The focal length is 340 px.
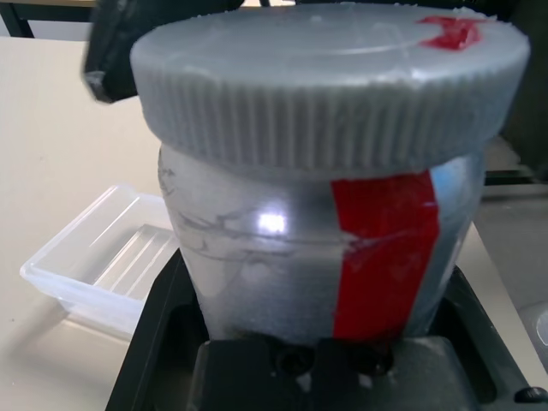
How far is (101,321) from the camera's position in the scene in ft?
0.689

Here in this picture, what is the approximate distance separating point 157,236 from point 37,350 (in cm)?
10.7

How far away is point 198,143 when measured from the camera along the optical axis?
0.053m

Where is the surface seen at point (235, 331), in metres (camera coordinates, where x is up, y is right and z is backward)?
(-0.026, -0.008, -0.071)

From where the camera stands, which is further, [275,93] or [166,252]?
[166,252]

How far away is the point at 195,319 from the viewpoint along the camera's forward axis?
80 millimetres

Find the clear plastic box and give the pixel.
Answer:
[95, 264]

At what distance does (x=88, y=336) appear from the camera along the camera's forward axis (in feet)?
0.670

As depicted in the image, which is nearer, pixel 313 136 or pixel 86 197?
pixel 313 136

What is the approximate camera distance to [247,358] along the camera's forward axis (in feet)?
0.197

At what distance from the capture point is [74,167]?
342 mm

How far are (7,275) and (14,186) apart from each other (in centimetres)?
11.7

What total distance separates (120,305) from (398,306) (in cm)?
19.6

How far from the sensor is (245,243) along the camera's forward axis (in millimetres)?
58

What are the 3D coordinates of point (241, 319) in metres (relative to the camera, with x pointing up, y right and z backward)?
(-0.023, -0.007, -0.068)

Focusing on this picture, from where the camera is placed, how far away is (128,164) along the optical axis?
35.2 centimetres

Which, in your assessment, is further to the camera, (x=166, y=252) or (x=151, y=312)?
(x=166, y=252)
